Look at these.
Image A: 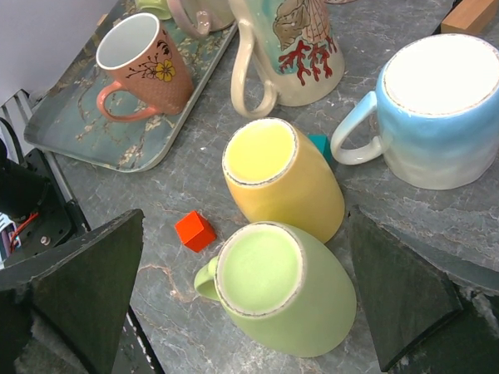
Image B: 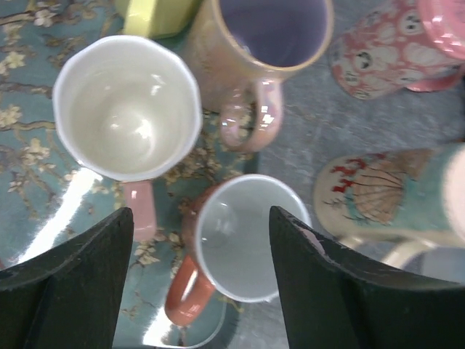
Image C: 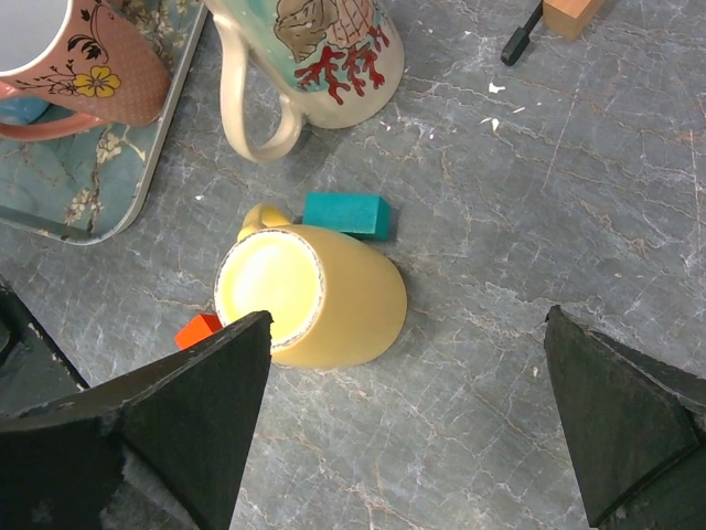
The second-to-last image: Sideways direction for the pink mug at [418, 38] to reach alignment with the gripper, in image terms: left.
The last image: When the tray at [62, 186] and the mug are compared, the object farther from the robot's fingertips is the tray.
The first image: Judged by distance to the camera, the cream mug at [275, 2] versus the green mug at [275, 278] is farther.
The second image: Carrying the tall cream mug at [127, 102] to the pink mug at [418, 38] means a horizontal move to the right in the frame.
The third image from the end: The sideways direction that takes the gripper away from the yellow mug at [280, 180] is left.
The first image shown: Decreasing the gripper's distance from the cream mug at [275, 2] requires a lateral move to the right.
